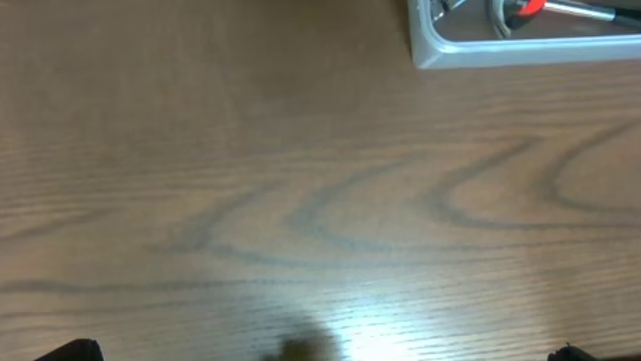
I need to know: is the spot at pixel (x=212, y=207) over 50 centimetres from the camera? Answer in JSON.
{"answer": false}
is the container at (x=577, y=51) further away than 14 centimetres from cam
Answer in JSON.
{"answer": true}
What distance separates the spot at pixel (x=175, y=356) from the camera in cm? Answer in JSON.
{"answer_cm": 38.1}
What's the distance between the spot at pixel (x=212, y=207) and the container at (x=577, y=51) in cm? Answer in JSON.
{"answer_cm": 29.9}
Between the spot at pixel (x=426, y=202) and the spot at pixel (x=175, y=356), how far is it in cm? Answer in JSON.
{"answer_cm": 25.0}
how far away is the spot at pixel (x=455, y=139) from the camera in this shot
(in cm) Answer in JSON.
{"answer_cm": 38.0}
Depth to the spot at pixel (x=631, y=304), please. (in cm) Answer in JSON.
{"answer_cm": 37.7}
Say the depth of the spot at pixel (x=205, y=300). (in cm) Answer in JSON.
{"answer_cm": 38.1}
